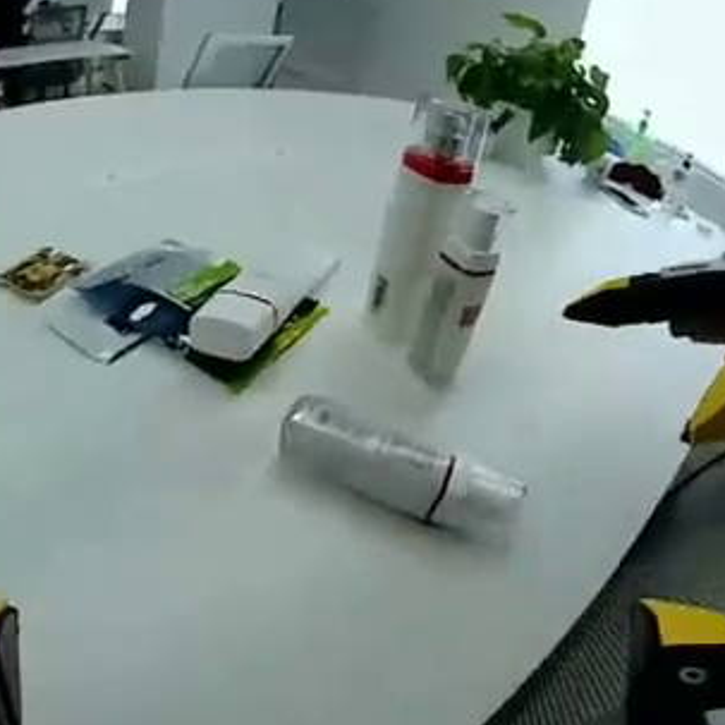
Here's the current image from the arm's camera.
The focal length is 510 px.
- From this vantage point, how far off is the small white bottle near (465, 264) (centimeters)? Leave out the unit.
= 27.3
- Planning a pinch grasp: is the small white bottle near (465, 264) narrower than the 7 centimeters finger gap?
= yes
